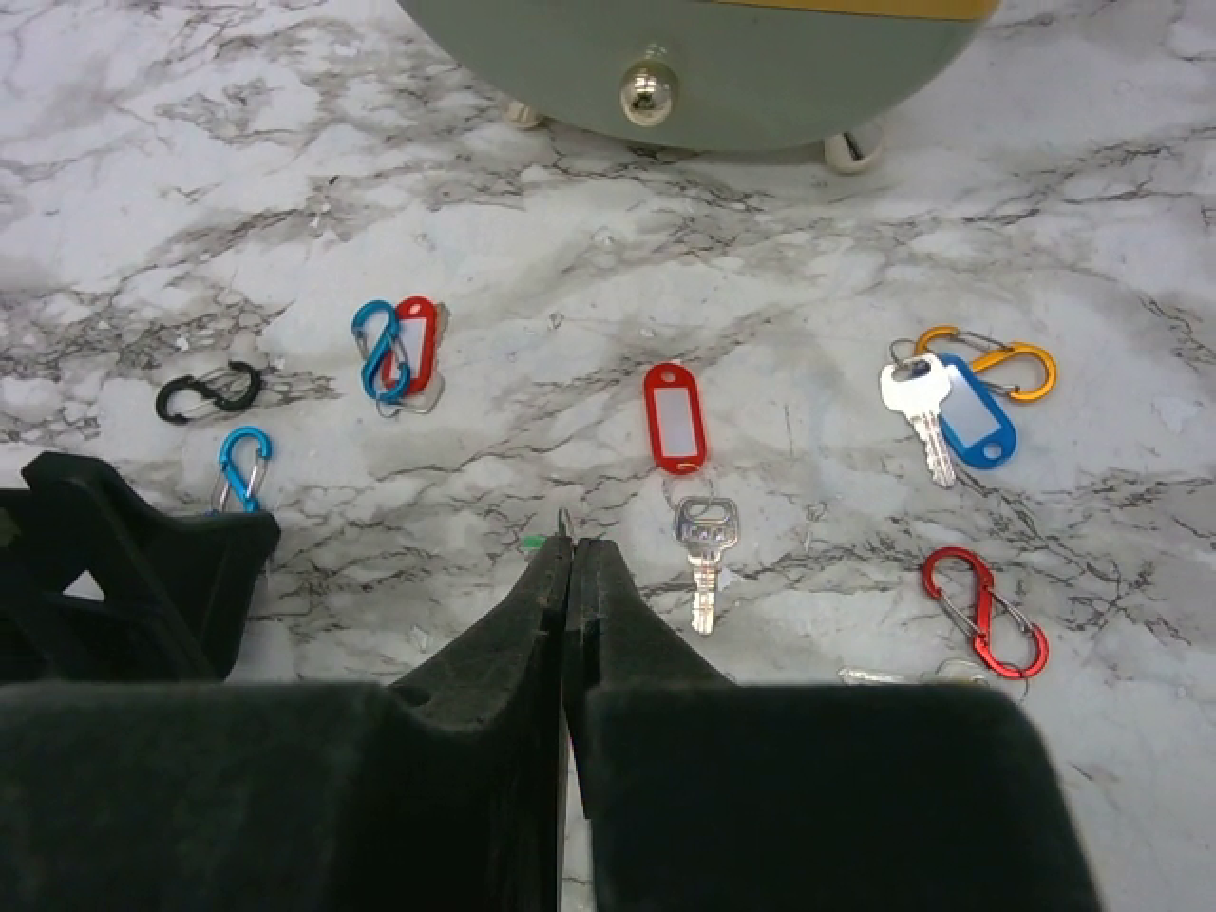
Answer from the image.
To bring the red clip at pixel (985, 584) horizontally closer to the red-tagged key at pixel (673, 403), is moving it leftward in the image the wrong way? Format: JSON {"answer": "no"}
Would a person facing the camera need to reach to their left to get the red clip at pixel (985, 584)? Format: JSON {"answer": "yes"}
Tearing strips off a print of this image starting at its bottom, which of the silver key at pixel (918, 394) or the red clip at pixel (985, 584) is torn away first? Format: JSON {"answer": "the red clip"}
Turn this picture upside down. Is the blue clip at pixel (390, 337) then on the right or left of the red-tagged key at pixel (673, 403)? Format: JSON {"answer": "right"}
